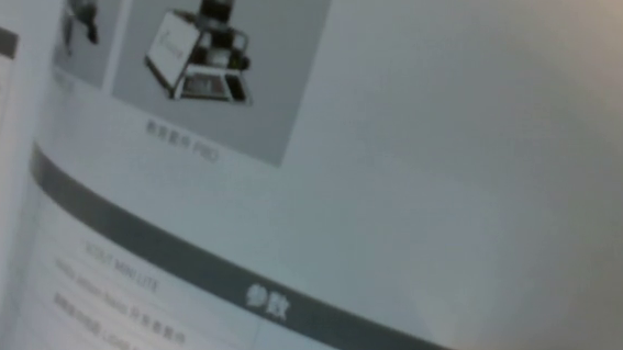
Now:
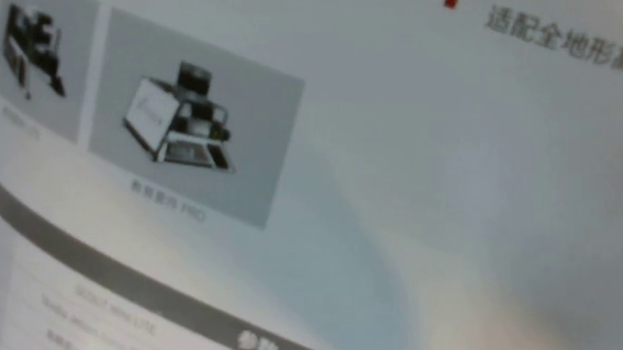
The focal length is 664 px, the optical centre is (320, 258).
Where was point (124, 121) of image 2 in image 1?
[146, 59]
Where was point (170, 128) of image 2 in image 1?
[189, 61]
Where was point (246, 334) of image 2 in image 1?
[255, 288]
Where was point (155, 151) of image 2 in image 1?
[172, 88]
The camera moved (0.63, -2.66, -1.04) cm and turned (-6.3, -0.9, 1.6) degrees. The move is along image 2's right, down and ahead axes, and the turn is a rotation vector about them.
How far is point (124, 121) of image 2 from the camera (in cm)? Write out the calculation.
Same point in image 1: (146, 59)
Lens distortion: small
Corrected for the turn = (146, 59) rotated by (6.3, 0.9, -1.6) degrees = (144, -18)
Parallax in y = -18 - 121 = -139 px
Pixels from centre = -18 - 258 = -276 px
Depth = (focal length * move down - pixels from centre * move ahead) / parallax = (664 * (-2.66) - (-276) * (-1.04)) / (-139) = (-1766.24 - 287.04) / (-139) = -2053.28 / (-139) = 14.8 cm
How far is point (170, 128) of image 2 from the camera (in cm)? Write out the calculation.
Same point in image 1: (189, 61)
Lens distortion: small
Corrected for the turn = (189, 61) rotated by (6.3, 0.9, -1.6) degrees = (188, -17)
Parallax in y = -17 - 128 = -145 px
Pixels from centre = -17 - 258 = -275 px
Depth = (focal length * move down - pixels from centre * move ahead) / parallax = (664 * (-2.66) - (-275) * (-1.04)) / (-145) = (-1766.24 - 286) / (-145) = -2052.24 / (-145) = 14.2 cm
